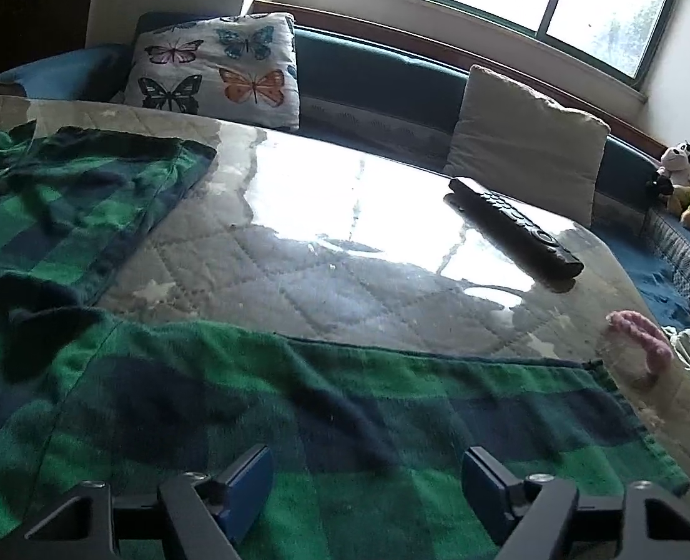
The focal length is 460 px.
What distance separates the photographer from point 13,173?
11.89 inches

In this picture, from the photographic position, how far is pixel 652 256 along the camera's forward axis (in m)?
1.493

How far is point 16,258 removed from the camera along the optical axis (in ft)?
0.756

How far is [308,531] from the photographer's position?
14.1cm

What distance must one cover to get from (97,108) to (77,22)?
6.582 feet

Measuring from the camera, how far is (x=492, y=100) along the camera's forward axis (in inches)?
61.08

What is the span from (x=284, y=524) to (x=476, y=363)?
0.459 feet

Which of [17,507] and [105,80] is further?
[105,80]

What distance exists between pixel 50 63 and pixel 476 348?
1696mm

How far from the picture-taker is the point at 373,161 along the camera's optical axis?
493mm

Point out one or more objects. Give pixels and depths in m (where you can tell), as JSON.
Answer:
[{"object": "black remote control", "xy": [517, 227], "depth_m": 0.406}, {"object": "green-and-navy checked flannel shirt", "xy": [73, 311], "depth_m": 0.178}, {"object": "glass-topped quilted table", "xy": [342, 286]}]

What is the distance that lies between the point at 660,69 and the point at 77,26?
3021 mm

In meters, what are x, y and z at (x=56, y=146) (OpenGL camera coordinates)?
(-0.258, 0.128, -0.349)

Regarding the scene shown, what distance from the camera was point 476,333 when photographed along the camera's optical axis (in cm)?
27.4

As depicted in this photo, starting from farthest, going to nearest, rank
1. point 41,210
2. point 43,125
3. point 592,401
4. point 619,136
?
1. point 619,136
2. point 43,125
3. point 41,210
4. point 592,401

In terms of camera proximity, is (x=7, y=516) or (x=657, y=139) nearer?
(x=7, y=516)

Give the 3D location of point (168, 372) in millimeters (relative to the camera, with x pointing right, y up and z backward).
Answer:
(-70, -35, -172)

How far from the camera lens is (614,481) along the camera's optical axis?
186 mm
